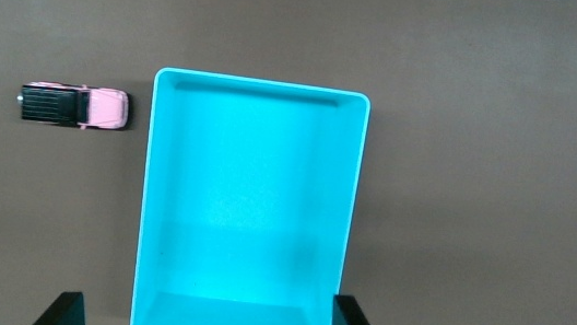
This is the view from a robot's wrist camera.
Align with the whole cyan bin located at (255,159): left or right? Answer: right
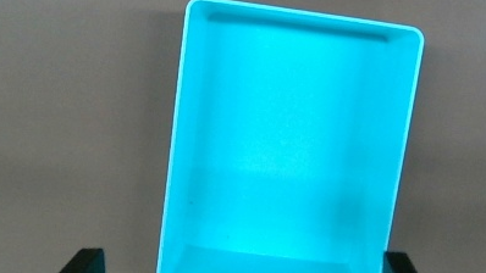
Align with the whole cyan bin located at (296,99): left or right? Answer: right
